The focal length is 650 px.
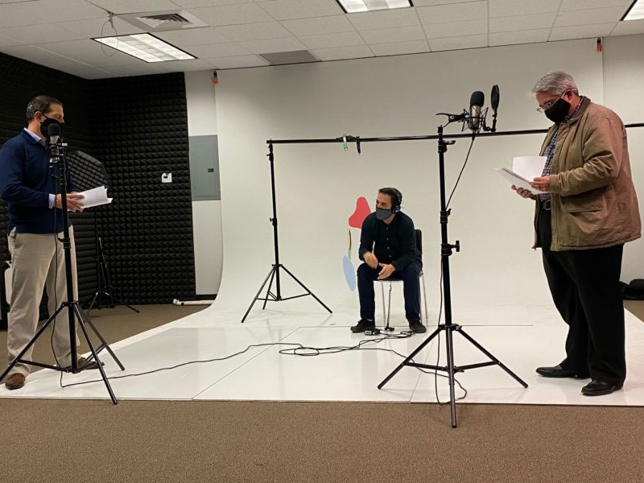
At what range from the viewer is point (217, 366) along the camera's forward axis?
408cm

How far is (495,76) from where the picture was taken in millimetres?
6657

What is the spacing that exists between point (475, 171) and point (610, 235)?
395 centimetres

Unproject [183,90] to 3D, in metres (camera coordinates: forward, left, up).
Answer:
(7.48, 1.58, 1.72)

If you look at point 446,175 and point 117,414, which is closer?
point 117,414

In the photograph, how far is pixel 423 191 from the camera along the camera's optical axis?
683 cm

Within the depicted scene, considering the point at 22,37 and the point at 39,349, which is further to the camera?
the point at 22,37

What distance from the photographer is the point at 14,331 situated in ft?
12.4

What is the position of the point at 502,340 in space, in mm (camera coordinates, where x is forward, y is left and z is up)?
(4540, -1270, -698)

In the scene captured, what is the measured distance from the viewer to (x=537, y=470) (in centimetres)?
222

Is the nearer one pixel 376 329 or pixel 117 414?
pixel 117 414

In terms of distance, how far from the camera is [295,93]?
23.6 feet

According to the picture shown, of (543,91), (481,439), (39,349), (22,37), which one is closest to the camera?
(481,439)

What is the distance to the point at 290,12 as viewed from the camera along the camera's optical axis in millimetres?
5391

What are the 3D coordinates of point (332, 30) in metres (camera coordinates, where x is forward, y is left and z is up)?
(5.94, -0.10, 1.93)

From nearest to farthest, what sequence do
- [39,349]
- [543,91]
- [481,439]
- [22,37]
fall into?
[481,439], [543,91], [39,349], [22,37]

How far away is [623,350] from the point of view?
305cm

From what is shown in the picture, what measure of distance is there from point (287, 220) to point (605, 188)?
15.2 ft

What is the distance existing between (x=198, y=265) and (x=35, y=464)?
5064mm

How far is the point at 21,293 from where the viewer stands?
374 cm

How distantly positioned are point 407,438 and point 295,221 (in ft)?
15.5

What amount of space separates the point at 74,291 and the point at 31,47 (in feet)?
11.2

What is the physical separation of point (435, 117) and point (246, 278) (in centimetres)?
270
